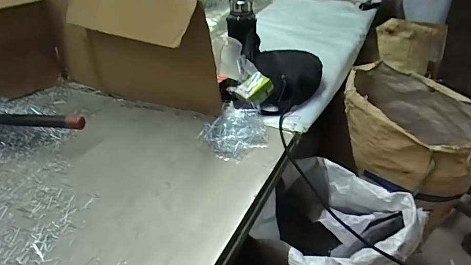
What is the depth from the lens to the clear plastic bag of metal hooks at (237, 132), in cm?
67.7
